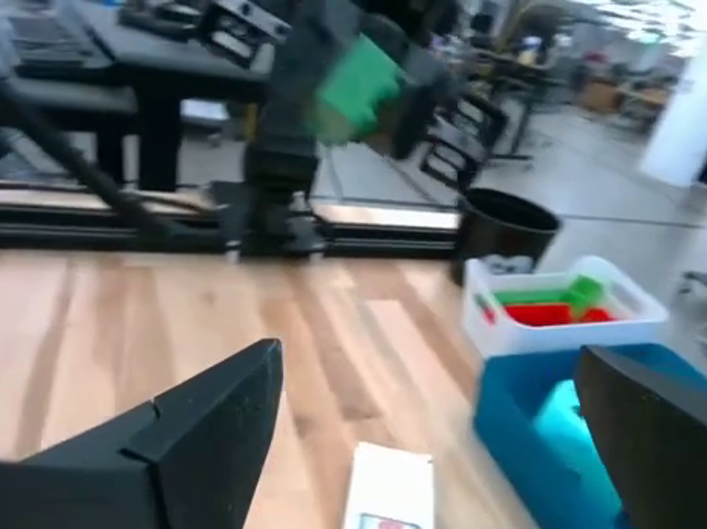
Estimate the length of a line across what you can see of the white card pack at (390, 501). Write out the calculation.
True span ≈ 6.1 cm
Opposite edges: (348, 495), (433, 507)
Span in pixels = sqrt((433 - 348)^2 + (507 - 495)^2) = 86 px
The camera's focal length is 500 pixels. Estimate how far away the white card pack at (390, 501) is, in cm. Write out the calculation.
Distance from the camera = focal length * true span / span in pixels = 500 * 6.1 / 86 = 35.5 cm
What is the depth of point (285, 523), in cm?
33.5
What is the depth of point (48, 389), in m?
0.384
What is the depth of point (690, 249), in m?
4.138
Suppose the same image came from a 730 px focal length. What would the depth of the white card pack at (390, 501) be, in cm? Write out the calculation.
Distance from the camera = focal length * true span / span in pixels = 730 * 6.1 / 86 = 51.8 cm
